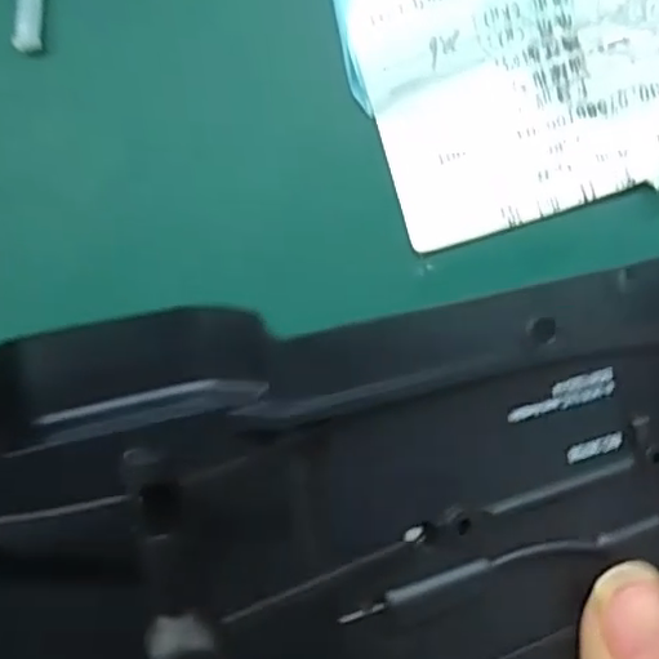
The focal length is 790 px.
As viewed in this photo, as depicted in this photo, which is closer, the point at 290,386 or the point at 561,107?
the point at 290,386

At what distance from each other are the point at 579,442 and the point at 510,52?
0.338ft

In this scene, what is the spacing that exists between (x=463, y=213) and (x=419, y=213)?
11 millimetres

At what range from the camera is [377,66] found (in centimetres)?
18.7

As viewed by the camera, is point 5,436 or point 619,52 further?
point 619,52

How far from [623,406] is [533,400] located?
18 mm

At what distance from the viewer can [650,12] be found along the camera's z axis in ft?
0.584

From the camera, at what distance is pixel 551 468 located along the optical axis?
12.5 centimetres

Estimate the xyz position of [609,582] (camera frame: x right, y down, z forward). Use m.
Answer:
(0.044, 0.040, 0.121)

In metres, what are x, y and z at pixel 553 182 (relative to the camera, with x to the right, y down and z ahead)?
(0.053, -0.035, 0.183)

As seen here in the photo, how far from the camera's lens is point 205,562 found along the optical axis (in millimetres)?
98

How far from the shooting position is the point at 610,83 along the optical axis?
0.180m

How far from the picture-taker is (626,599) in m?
0.121

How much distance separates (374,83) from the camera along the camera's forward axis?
18.9 centimetres

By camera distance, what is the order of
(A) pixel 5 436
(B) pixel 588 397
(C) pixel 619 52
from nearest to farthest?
(A) pixel 5 436, (B) pixel 588 397, (C) pixel 619 52

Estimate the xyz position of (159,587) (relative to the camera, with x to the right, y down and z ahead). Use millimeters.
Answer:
(-19, 30, 94)

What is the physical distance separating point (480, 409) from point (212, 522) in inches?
1.77

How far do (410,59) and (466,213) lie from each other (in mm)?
39

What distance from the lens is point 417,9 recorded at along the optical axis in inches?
7.23

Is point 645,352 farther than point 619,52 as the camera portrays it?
No

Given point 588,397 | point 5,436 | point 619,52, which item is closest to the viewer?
point 5,436

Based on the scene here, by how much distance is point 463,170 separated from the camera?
188 millimetres
